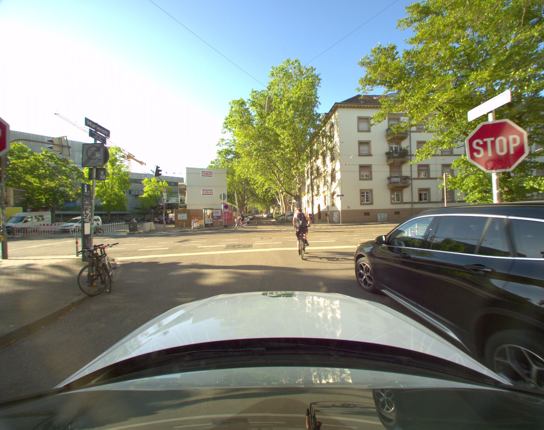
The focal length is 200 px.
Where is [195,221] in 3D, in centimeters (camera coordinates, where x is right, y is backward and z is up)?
(-962, -2430, -88)

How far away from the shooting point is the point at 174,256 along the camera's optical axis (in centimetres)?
847

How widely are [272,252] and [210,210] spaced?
67.2 feet

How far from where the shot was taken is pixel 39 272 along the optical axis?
5.90 metres

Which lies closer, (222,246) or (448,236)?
(448,236)

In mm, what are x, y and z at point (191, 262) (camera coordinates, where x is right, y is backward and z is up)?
(-2898, -6993, -1669)

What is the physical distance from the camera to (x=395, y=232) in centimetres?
342

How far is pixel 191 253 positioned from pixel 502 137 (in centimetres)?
986

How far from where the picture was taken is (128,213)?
176 ft

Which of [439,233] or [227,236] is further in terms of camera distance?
[227,236]

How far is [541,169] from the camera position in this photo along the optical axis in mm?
8854

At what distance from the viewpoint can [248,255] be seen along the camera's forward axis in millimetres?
7728

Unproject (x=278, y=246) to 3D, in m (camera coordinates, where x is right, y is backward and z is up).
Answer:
(0.15, -9.56, -1.53)

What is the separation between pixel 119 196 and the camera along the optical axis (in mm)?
40831

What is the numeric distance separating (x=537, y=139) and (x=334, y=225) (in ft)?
55.0

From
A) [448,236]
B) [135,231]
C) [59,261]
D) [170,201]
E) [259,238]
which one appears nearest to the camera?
[448,236]

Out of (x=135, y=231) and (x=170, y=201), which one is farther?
(x=170, y=201)

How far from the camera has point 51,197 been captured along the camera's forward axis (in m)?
27.2

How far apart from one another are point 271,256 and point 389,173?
25615 mm

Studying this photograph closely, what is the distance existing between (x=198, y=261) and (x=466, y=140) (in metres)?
7.74

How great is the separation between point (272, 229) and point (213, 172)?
55.0ft

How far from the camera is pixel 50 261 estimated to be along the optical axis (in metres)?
7.62

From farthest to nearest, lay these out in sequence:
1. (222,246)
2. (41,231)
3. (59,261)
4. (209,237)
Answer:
1. (41,231)
2. (209,237)
3. (222,246)
4. (59,261)
